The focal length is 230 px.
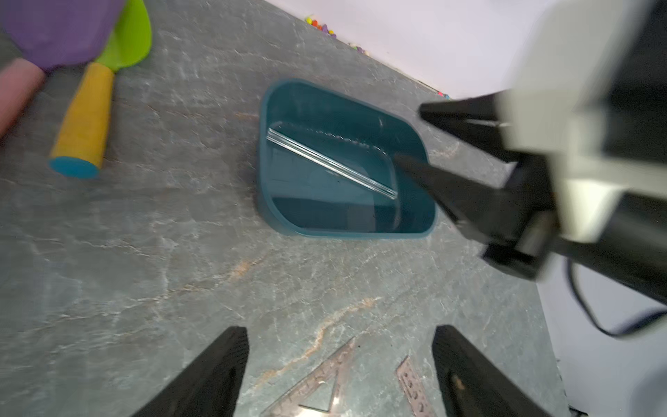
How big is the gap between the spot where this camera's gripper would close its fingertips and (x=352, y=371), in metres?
0.219

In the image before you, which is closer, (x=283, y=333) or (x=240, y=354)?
(x=240, y=354)

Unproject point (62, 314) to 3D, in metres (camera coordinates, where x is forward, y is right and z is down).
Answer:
(0.171, -0.200, 0.074)

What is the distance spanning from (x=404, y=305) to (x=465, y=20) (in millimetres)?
489

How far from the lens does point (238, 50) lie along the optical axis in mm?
302

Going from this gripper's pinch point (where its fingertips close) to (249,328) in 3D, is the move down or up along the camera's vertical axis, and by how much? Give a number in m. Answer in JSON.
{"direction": "down", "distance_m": 0.063}

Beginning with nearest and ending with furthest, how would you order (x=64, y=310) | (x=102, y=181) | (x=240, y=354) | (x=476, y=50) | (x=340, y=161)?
(x=240, y=354), (x=64, y=310), (x=102, y=181), (x=340, y=161), (x=476, y=50)

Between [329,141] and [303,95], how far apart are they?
78 millimetres

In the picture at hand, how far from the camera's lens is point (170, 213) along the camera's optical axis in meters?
0.220

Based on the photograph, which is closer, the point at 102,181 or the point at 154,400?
the point at 154,400

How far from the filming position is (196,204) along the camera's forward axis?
0.233 m

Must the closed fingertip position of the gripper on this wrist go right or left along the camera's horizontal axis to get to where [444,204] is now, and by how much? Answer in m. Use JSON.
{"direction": "right", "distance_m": 0.065}

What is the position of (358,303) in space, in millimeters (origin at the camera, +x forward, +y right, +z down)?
(299, 31, 117)

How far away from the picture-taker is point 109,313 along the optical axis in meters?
0.183

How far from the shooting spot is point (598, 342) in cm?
50.7

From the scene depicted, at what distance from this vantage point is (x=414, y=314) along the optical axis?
342 mm

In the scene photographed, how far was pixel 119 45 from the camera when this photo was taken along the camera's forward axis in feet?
0.730

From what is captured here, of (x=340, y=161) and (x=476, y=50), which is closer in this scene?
(x=340, y=161)

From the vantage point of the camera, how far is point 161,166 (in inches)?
8.88

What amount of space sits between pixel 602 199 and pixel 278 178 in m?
0.259

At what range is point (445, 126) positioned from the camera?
0.601 feet

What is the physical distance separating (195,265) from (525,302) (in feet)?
2.111

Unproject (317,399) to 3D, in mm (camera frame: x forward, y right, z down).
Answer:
(244, -18, 190)

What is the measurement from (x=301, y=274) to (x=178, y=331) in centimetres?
12.1

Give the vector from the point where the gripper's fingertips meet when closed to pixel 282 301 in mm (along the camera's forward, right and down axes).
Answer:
(156, -57, 46)

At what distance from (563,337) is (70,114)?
0.904m

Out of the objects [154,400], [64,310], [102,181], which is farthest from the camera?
[102,181]
